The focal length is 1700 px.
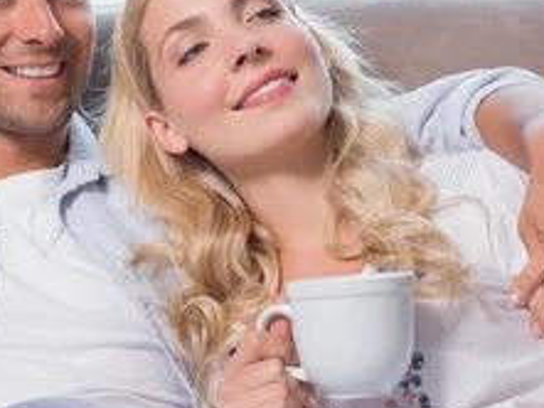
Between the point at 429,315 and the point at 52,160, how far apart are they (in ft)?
1.69

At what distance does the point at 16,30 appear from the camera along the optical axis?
5.98 ft

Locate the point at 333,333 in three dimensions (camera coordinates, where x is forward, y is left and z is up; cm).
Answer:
(133, -5, -10)

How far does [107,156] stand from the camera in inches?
73.9

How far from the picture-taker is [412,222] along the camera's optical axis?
165cm

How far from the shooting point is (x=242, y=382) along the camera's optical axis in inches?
56.5

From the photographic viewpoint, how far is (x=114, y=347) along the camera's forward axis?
167 cm

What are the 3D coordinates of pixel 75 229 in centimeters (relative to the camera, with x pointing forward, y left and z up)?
(178, 21, -3)

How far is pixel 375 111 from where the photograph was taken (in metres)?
1.78

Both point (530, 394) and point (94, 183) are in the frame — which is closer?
point (530, 394)

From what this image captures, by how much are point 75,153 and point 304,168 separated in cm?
29

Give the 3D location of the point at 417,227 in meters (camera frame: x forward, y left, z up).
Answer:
(1.64, -0.14, -0.02)

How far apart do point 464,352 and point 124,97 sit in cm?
49

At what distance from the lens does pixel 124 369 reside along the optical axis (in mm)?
1650

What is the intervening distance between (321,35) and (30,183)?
35 cm

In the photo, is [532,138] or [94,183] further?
[94,183]

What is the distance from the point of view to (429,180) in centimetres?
173

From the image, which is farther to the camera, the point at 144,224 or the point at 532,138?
the point at 144,224

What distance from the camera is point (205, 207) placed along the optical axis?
1.78m

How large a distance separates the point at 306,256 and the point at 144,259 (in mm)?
167

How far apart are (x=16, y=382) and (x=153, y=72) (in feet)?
1.19
